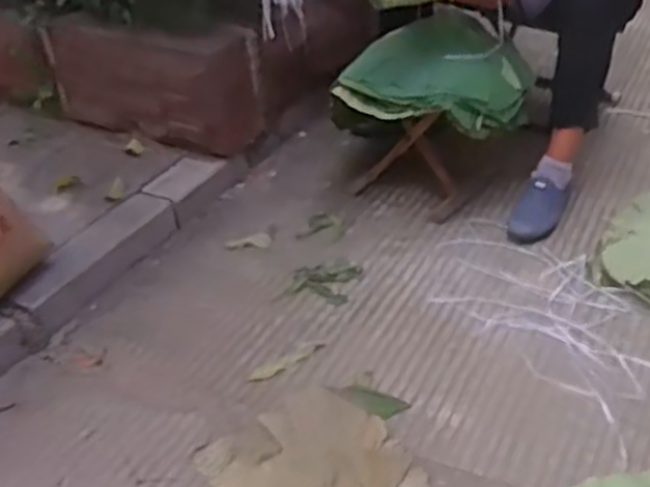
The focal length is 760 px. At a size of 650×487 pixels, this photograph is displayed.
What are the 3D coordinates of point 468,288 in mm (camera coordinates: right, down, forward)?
(315, 101, 1647)

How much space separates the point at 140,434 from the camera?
1.34 m

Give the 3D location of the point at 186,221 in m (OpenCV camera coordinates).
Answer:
(-0.334, -0.047, 1.915)

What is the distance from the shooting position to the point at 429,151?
196.4 centimetres

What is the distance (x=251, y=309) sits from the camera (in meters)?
1.61

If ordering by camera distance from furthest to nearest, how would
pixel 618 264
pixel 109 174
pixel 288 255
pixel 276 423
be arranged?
pixel 109 174 → pixel 288 255 → pixel 618 264 → pixel 276 423

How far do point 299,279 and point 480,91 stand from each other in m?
0.56

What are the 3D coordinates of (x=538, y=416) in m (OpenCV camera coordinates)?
(0.379, 0.305, 1.301)

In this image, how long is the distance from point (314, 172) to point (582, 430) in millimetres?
1081

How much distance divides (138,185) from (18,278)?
0.45 m

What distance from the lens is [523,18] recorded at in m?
2.05

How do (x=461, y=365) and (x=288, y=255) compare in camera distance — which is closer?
(x=461, y=365)

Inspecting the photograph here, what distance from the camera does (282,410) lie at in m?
1.35

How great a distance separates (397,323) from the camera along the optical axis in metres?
1.56

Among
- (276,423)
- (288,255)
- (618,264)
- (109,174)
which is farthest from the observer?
(109,174)

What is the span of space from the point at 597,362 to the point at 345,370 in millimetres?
479

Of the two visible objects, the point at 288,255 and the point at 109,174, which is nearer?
the point at 288,255

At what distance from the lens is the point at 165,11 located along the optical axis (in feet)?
6.56

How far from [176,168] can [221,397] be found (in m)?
0.76

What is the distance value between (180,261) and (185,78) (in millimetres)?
425

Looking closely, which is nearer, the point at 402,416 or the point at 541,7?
the point at 402,416

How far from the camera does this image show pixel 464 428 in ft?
4.25

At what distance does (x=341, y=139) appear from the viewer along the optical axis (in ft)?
7.06
